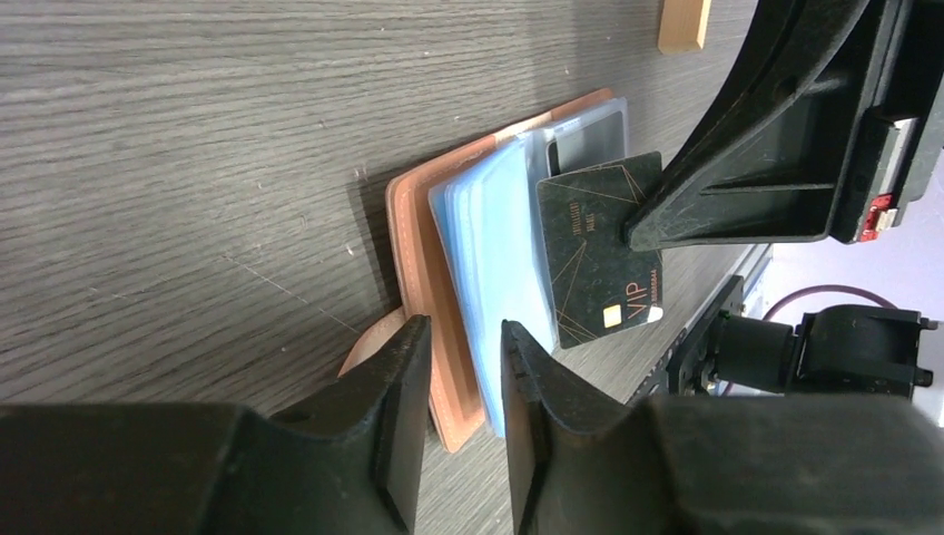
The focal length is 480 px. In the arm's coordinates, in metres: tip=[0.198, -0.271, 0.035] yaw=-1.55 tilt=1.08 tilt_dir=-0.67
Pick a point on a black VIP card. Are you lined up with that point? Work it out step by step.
Black VIP card: at (605, 278)
Where the gripper would land if it went straight down: (457, 327)
Error right in the image ≈ 0.092 m
Error up in the image ≈ 0.006 m
Image right, in the arm's axes = (cos(yaw), sin(yaw)) = (cos(-1.55), sin(-1.55)) = (0.021, -1.000)
Image up, in the arm's axes = (-sin(yaw), cos(yaw)) = (1.000, 0.021)
Move = error right × image right + error up × image up = 0.092 × (0.021, -1.000) + 0.006 × (1.000, 0.021) = (0.008, -0.092) m
Goal = tip + move = (0.198, -0.271) + (0.008, -0.092) = (0.206, -0.363) m
Distance to move = √(0.008² + (-0.092)²) = 0.092 m
Lined up (within 0.02 m)? 0.092 ≥ 0.02, so no
